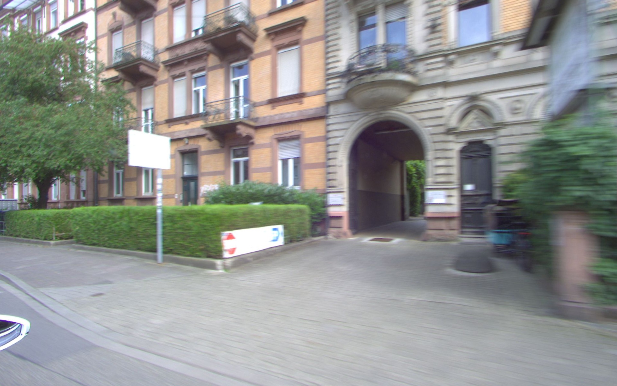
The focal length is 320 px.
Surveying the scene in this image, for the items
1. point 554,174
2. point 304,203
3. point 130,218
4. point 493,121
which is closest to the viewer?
point 554,174

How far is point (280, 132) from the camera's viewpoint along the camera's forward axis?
42.4 feet

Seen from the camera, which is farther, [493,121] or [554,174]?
[493,121]

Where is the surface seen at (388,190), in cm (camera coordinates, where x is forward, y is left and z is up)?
(1944, -494, 49)

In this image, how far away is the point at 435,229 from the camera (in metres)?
9.99

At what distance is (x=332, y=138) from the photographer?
1173 cm

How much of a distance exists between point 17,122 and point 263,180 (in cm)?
914

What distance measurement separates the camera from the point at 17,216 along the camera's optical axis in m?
12.7

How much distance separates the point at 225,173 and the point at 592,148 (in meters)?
12.8

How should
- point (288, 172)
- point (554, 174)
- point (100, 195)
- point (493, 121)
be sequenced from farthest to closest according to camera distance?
point (100, 195) > point (288, 172) > point (493, 121) > point (554, 174)

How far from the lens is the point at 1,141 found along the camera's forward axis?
441 inches

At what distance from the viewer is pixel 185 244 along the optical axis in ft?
24.0

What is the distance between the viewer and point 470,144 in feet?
32.7

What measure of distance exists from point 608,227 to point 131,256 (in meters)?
9.51

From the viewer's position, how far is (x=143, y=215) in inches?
319

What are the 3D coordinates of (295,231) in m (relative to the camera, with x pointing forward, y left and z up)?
(9.67, 0.40, -0.95)

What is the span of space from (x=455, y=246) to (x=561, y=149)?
5756mm

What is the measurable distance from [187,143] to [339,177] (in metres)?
8.18

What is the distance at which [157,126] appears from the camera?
16.4 m

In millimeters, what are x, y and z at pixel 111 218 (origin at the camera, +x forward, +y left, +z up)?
(8909, 5579, -520)

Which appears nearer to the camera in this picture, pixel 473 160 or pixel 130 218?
pixel 130 218

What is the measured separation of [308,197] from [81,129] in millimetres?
9413

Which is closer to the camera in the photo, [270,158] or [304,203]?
[304,203]
